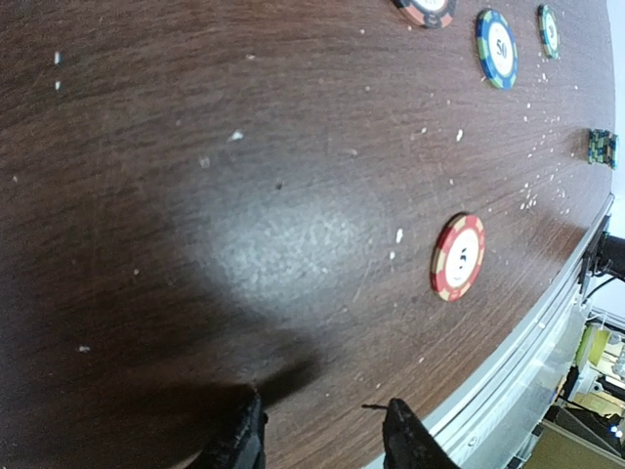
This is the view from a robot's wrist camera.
what depth is the point at (327, 275) at
No need to be exact.

98 millimetres

what depth is the point at (576, 411) at
No need to be exact.

2061 millimetres

what depth is the point at (211, 429) at
No need to be exact.

88 millimetres

what depth is the point at (246, 37) at
No need to be exact.

66 millimetres

what depth is the point at (98, 277) at
No need to be exact.

61 millimetres

what depth is the point at (215, 452) at
No need to be exact.

62 millimetres

